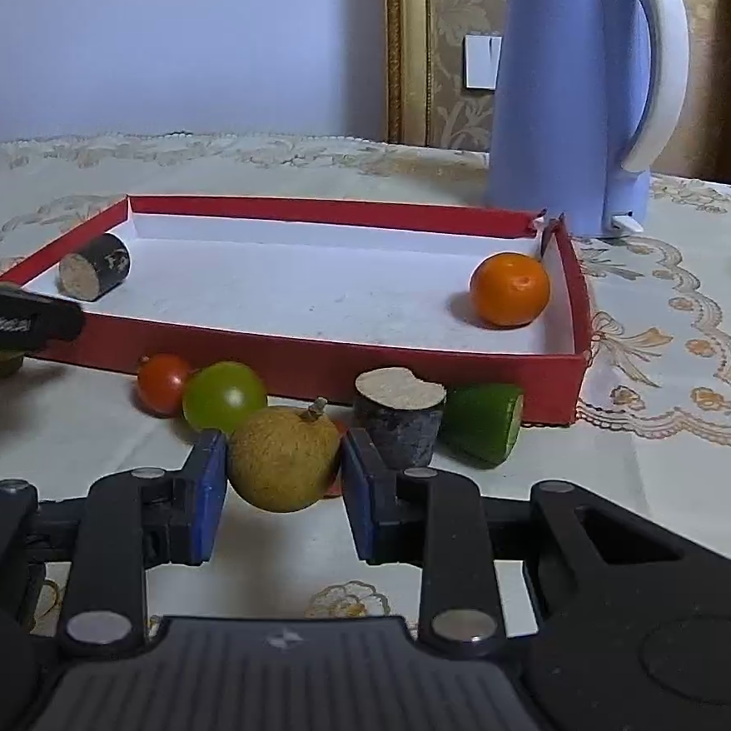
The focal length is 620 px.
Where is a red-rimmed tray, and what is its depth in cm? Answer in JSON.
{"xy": [305, 290], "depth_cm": 38.6}
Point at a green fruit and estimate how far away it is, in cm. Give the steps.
Location: (227, 392)
Endpoints: (189, 423), (252, 371)
Size in the image = sqrt((252 - 189)^2 + (423 - 371)^2) = 82 px
Physical size ≈ 3.3 cm
Distance = focal length * physical size / size in the image = 620 * 3.3 / 82 = 25.0 cm
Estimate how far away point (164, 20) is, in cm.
109.3
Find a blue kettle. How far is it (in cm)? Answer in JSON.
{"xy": [592, 65], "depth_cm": 41.3}
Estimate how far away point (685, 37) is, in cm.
34.3
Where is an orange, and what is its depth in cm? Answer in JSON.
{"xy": [509, 286], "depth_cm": 31.7}
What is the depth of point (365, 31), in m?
1.048
